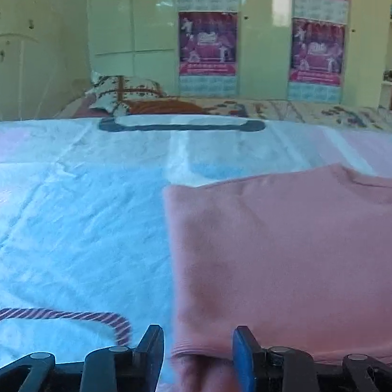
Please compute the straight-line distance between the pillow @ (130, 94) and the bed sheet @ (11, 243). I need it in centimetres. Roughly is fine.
approx 137 cm

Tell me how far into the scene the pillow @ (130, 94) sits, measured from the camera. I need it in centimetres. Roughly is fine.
I'd say 154 cm.

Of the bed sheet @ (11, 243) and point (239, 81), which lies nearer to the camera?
The bed sheet @ (11, 243) sits closer.

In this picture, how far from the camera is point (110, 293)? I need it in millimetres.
The camera is 232 mm from point (110, 293).

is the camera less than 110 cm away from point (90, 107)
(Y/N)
N

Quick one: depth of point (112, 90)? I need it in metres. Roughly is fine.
It's 1.58 m away.

